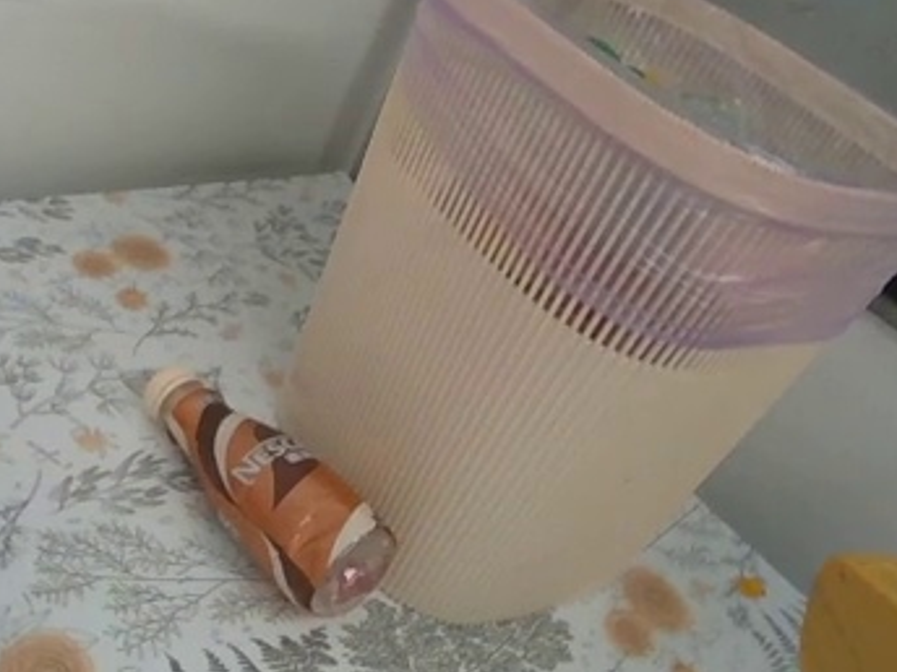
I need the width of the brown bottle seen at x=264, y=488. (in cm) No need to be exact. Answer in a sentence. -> A gripper closing on the brown bottle seen at x=264, y=488 needs an opening of about 5 cm.
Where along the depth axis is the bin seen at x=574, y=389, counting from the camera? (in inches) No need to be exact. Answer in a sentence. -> The bin seen at x=574, y=389 sits 18 in from the camera.
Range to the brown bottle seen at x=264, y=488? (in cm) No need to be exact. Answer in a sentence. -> Measured from the camera, the brown bottle seen at x=264, y=488 is 50 cm away.
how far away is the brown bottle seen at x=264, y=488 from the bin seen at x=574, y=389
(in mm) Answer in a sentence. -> The 3D distance between the bin seen at x=574, y=389 and the brown bottle seen at x=264, y=488 comes to 159 mm.
